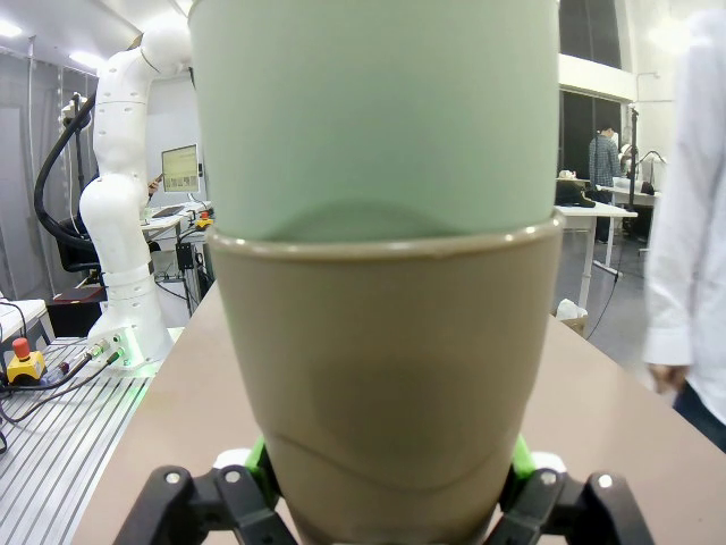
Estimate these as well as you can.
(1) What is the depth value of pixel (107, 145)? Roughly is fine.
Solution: 64 cm from the camera.
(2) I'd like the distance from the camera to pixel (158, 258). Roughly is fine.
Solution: I'd say 249 cm.
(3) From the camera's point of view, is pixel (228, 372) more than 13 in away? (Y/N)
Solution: Y
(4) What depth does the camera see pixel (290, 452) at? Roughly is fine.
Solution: The camera is 8 cm from pixel (290, 452).
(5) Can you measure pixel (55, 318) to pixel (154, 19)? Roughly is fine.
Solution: My estimate is 312 cm.
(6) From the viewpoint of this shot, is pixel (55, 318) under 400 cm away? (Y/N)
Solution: Y
